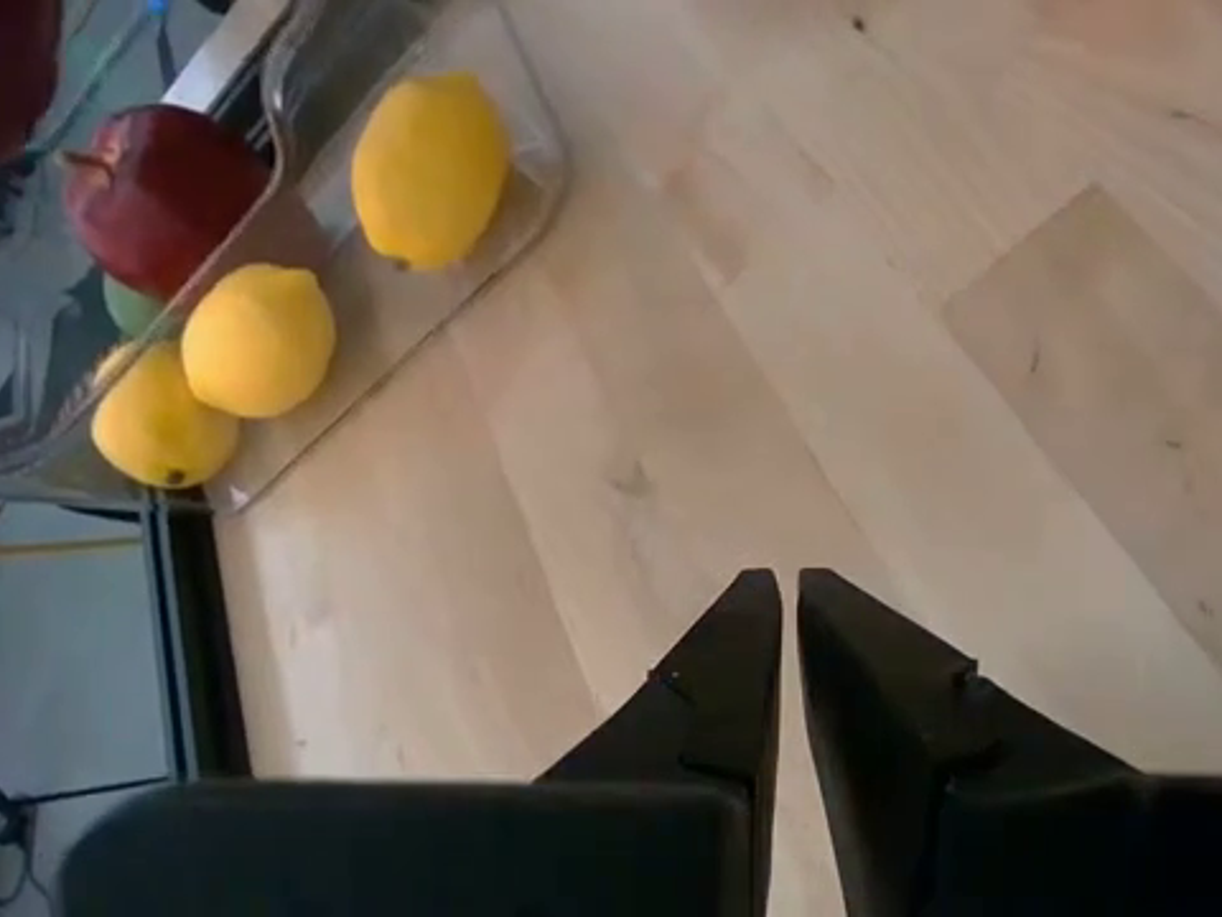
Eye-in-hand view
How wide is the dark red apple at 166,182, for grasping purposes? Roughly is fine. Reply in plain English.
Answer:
It's about 58 mm across.
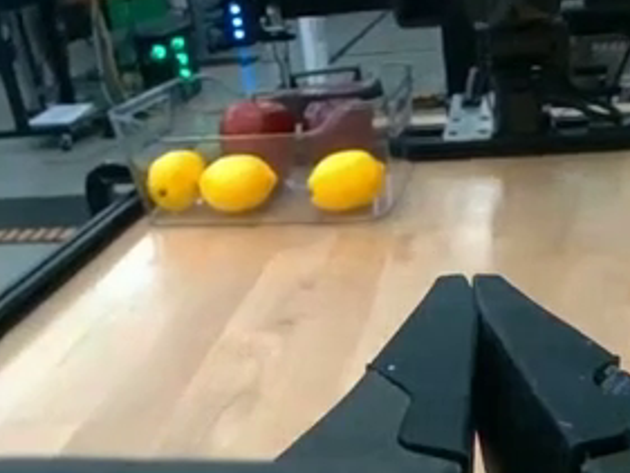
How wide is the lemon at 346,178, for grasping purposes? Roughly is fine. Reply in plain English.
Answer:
It's about 64 mm across.
